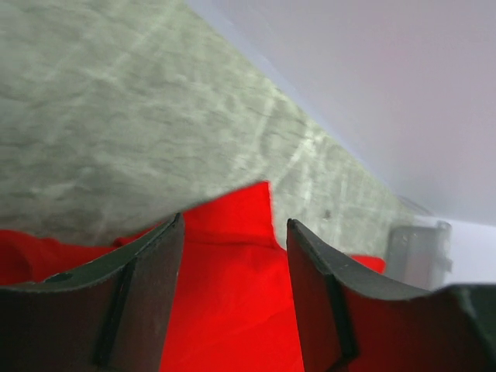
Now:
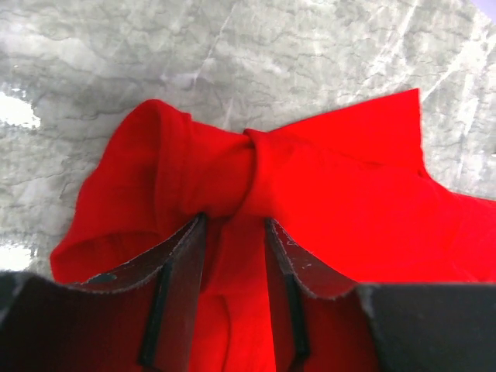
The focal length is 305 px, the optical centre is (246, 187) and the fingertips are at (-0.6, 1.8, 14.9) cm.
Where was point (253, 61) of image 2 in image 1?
[131, 167]
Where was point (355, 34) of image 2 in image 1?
[221, 138]
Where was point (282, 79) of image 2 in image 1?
[159, 180]
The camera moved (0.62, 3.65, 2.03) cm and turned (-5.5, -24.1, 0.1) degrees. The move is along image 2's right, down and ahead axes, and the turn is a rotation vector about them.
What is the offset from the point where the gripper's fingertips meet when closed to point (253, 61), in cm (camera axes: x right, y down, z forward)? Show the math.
In image 1: (131, 167)
Lens distortion: small
Corrected for the turn = (131, 167) rotated by (5.5, 24.1, -0.1) degrees = (264, 139)
Shift in y = 139 − 61 = 78 px
Pixels from centre = 139 − 187 = -48 px
Depth = (focal length × move down − pixels from centre × move ahead) ÷ shift = (305 × 3.65 − (-48) × 2.03) ÷ 78 = (1113.25 − (-97.44)) ÷ 78 = 1210.69 ÷ 78 = 15.5 cm
Right of the camera = (x − centre x) × depth ÷ focal length = (253 − 246) × 15.5 ÷ 305 = 0.4 cm
Down from the camera = (y − centre y) × depth ÷ focal length = (61 − 187) × 15.5 ÷ 305 = -6.4 cm
From the fingertips = (right, down, depth) − fingertips = (0.4, -6.4, 15.5) − (-0.6, 1.8, 14.9) = (1.0, -8.2, 0.6) cm
Between the fingers? no
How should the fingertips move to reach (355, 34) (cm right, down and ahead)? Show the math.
In image 1: (221, 138)
Lens distortion: small
Corrected for the turn = (221, 138) rotated by (5.5, 24.1, -0.1) degrees = (354, 103)
Shift in y = 103 − 34 = 69 px
Pixels from centre = 103 − 187 = -84 px
Depth = (focal length × move down − pixels from centre × move ahead) ÷ shift = (305 × 3.65 − (-84) × 2.03) ÷ 69 = (1113.25 − (-170.52)) ÷ 69 = 1283.77 ÷ 69 = 18.6 cm
Right of the camera ≈ 6.7 cm
Down from the camera ≈ -9.5 cm
From the fingertips = (right, down, depth) − fingertips = (6.7, -9.5, 18.6) − (-0.6, 1.8, 14.9) = (7.3, -11.3, 3.7) cm
Between the fingers? no
